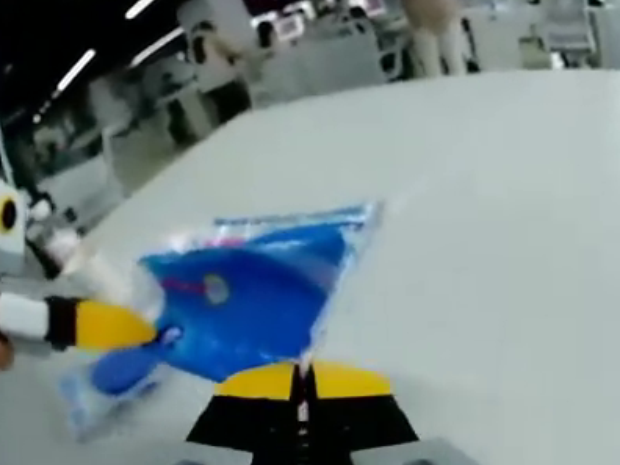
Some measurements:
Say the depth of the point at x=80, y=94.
It's roughly 3761mm from the lens.
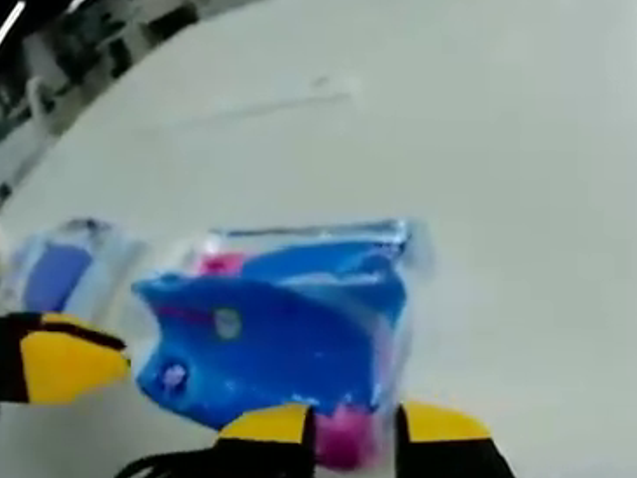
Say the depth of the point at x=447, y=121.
It's roughly 223mm from the lens.
